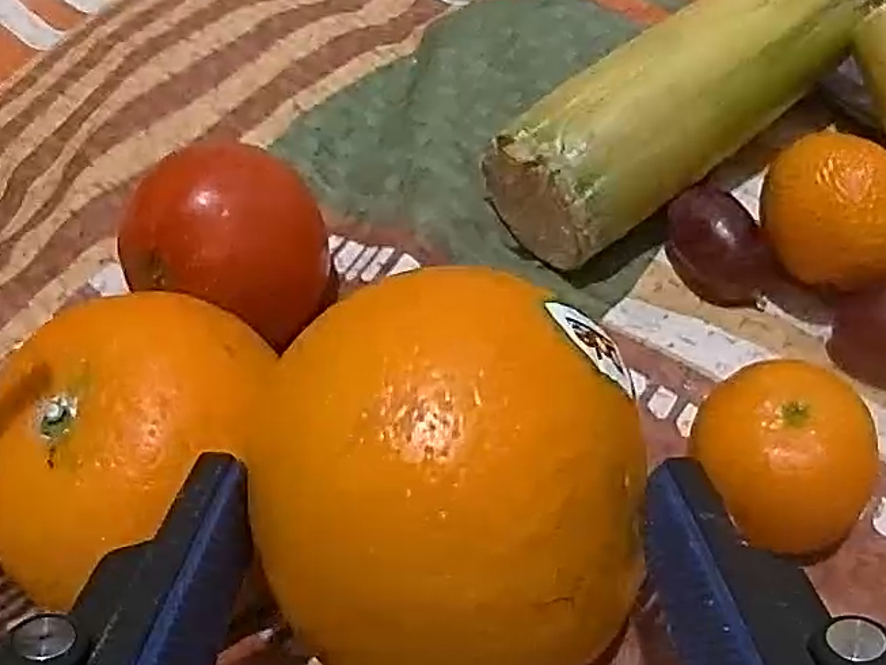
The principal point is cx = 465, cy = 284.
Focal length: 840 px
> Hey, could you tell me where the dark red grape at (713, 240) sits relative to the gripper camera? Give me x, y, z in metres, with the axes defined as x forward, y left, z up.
(0.175, -0.058, 0.007)
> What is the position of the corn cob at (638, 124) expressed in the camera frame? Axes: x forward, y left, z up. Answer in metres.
(0.175, -0.042, 0.032)
